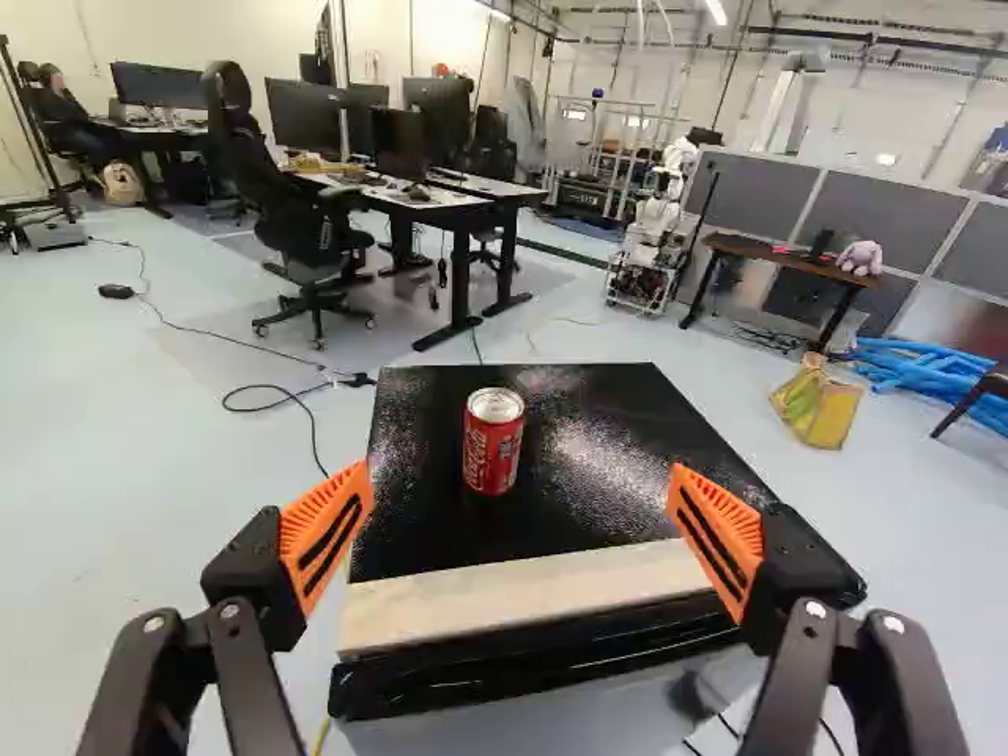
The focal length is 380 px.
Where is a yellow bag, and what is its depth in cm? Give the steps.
Pixel: (813, 402)
Edge pixels: (795, 432), (838, 382)
Size in the image = √((838 − 795)² + (432 − 382)²) = 66 px
True size ≈ 31.3 cm
Distance from the camera = focal length × true size / size in the image = 380 × 31.3 / 66 = 180.2 cm
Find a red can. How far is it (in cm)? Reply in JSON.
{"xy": [495, 410], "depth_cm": 35.6}
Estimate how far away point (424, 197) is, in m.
1.81
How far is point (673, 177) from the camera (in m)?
2.40
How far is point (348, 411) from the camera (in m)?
1.67
